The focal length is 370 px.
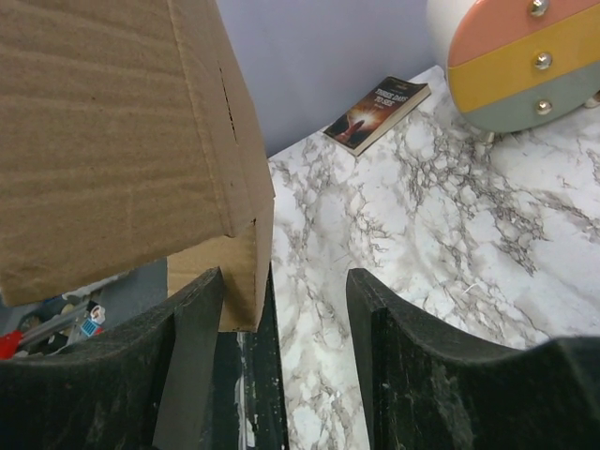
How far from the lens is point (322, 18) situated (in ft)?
2.524

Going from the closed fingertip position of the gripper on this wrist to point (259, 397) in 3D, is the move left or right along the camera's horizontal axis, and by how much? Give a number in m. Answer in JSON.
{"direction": "left", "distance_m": 0.058}

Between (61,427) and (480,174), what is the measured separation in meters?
0.644

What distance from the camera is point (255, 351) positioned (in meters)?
0.614

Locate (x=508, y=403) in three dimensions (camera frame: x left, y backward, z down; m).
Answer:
(-0.024, -0.043, 0.021)

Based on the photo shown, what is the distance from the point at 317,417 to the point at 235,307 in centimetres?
41.3

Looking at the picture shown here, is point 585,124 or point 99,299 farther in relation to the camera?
point 99,299

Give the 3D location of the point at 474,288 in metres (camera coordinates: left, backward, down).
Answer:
(-0.234, -0.496, 0.083)

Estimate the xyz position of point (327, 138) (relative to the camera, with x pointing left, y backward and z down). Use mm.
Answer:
(-61, -868, -208)

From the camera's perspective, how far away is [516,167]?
57.1cm

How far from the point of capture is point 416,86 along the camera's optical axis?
78.6 centimetres

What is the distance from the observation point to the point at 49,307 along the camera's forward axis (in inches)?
42.55

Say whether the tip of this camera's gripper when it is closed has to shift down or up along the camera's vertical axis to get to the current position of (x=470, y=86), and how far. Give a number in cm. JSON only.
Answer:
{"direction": "up", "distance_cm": 22.0}

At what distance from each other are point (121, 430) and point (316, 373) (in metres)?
0.506

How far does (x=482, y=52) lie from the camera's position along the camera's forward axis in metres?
0.489

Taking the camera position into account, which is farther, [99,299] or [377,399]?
[99,299]

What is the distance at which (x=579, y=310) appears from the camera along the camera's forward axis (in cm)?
42.0

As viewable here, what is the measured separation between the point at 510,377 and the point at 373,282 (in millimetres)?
78

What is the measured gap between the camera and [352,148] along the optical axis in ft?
2.572

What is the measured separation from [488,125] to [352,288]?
54.8 cm

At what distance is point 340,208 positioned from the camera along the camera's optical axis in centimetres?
71.0

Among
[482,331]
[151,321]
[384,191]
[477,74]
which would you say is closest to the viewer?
[151,321]

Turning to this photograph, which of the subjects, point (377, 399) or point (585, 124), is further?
point (585, 124)

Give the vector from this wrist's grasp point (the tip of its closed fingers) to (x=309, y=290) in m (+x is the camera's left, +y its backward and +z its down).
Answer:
(-0.021, -0.483, 0.090)

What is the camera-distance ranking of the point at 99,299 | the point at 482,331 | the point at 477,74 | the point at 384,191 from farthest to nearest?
the point at 99,299 → the point at 384,191 → the point at 477,74 → the point at 482,331

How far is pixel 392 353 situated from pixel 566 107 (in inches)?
25.03

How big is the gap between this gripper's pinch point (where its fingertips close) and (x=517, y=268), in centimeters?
44.4
